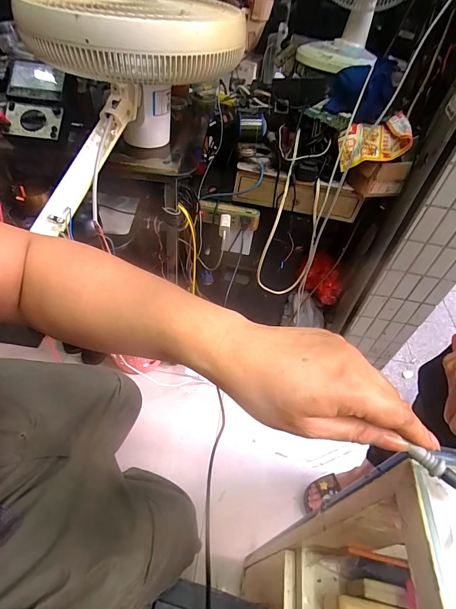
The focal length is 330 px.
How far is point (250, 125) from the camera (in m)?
0.872
